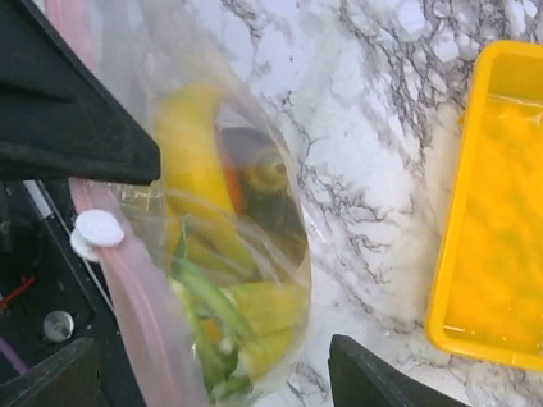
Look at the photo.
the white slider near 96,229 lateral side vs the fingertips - left
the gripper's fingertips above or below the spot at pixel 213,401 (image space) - above
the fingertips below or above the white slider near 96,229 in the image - below
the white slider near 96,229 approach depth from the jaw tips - 1.3 inches
